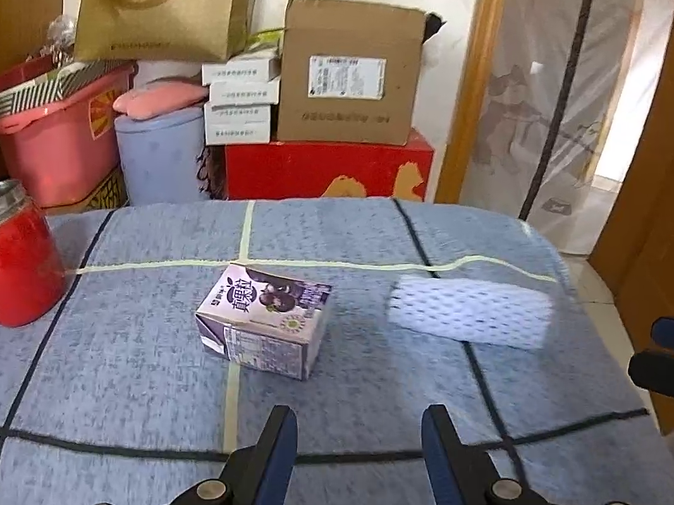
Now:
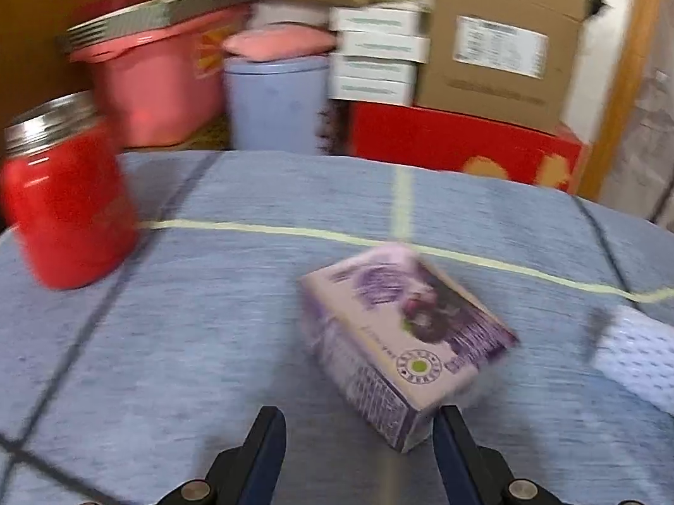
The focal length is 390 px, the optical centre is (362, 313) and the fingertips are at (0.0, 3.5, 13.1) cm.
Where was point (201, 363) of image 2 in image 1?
[119, 354]
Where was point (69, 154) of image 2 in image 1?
[16, 226]
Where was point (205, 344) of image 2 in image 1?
[120, 342]
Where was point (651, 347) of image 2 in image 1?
[428, 297]
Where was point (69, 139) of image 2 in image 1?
[16, 216]
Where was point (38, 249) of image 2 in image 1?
out of view
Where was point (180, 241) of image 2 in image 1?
[95, 280]
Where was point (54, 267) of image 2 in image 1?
[10, 310]
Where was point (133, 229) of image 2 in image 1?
[62, 276]
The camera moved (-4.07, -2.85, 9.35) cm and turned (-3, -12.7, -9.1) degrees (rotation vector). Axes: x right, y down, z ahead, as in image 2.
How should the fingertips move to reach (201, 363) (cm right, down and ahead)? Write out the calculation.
Match in image 1: (119, 354)
Lens distortion: noticeable, but triangulation still works here
With the camera's turn undone = (119, 354) rotated by (3, 12.7, 9.1) degrees = (225, 302)
Disparity in y = 302 − 363 = -61 px
Pixels from centre = 302 − 313 = -11 px
Depth = (focal length × move down − pixels from centre × move ahead) ÷ disparity = (390 × (-2.85) − (-11) × 9.35) ÷ (-61) = (-1111.5 − (-102.85)) ÷ (-61) = -1008.65 ÷ (-61) = 16.5 cm
Right of the camera ≈ -7.4 cm
Down from the camera ≈ 2.3 cm
Offset = (right, down, depth) − fingertips = (-7.4, 2.3, 16.5) − (0.0, 3.5, 13.1) = (-7.4, -1.2, 3.4) cm
Is that point where the fingertips would close? no
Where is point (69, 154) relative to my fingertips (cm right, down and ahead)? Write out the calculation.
Match in image 1: (16, 226)
Lens distortion: too large to triangulate
Estimated depth ≈ 14.8 cm
Right of the camera ≈ -15.3 cm
Down from the camera ≈ -8.3 cm
Offset = (right, down, depth) − fingertips = (-15.3, -8.3, 14.8) − (0.0, 3.5, 13.1) = (-15.3, -11.8, 1.7) cm
Is that point where the fingertips would close? no
